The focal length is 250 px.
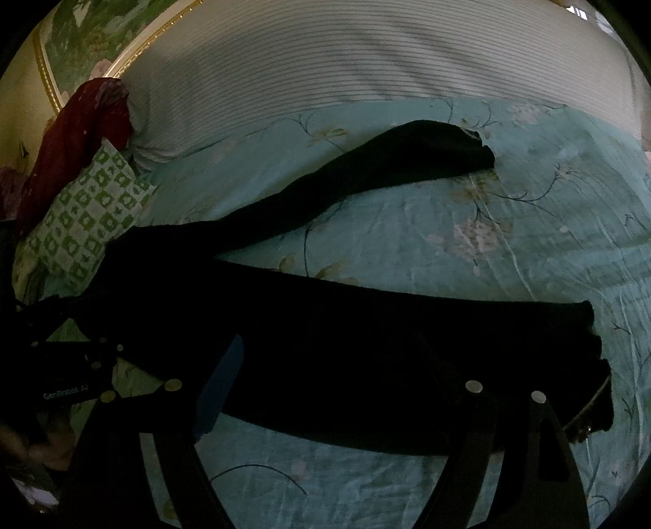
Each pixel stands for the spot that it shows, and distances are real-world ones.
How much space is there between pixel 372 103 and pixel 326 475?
1.659 feet

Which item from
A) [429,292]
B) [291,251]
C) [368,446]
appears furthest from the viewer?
[291,251]

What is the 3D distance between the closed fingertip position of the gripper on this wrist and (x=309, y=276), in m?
0.11

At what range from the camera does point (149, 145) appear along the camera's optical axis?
19.11 inches

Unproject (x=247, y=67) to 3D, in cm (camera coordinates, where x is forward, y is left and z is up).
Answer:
(34.4, 14.4, 38.1)

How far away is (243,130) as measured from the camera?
1.447 ft

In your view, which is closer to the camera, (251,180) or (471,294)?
(471,294)

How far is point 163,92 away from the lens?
377mm

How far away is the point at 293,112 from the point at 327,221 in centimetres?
29.8

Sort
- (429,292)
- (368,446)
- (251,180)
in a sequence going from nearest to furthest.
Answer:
(368,446) → (429,292) → (251,180)

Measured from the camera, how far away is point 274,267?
0.25 m

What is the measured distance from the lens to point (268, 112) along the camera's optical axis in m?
0.41

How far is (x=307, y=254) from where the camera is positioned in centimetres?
24.7

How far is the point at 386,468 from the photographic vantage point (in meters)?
0.11

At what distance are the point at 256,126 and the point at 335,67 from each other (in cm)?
19.7

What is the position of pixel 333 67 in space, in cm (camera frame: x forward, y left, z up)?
(34.0, -1.7, 35.9)

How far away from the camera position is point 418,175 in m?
0.24

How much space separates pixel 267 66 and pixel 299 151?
0.20 m

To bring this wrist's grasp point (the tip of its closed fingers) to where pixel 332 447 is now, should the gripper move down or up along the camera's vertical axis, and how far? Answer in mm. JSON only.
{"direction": "down", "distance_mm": 77}

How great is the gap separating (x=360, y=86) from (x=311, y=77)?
0.09m

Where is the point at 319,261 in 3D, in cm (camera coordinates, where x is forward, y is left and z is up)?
(23.7, 0.4, 0.7)

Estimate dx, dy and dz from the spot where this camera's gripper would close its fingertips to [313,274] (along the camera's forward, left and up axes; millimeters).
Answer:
(101, 10, 31)

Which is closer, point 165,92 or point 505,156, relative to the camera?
point 505,156

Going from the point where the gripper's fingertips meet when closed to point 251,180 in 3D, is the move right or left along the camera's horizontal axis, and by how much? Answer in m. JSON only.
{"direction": "left", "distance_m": 0.112}

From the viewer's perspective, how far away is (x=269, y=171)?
350 mm

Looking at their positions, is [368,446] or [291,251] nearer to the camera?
[368,446]

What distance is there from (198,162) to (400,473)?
23.92 inches
